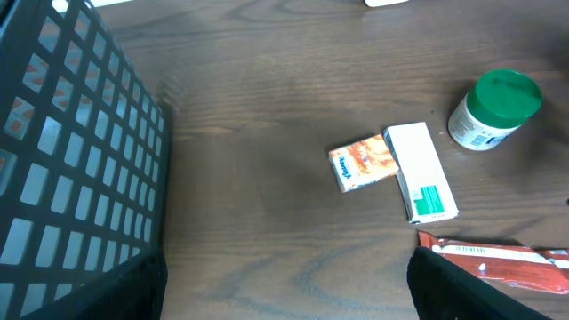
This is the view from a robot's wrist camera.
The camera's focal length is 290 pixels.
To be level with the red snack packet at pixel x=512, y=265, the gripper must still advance 16.4 cm.
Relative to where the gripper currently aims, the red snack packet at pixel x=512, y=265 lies 25.2 cm right and 17.3 cm down.
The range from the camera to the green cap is 31.4 cm.
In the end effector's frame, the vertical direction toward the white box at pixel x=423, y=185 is down.
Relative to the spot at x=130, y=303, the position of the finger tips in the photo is higher.
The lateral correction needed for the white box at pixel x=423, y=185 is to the right.
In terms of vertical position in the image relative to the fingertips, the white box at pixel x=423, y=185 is further up.
